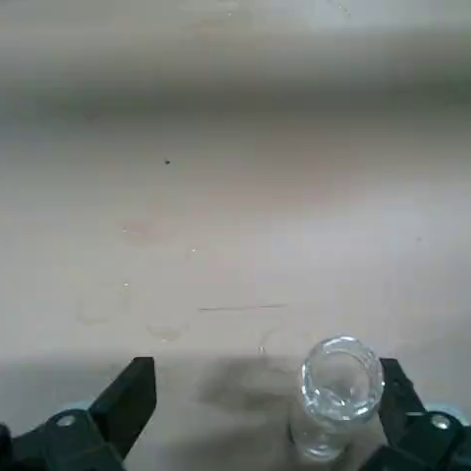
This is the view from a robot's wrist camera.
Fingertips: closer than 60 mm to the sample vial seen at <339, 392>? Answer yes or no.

Yes.

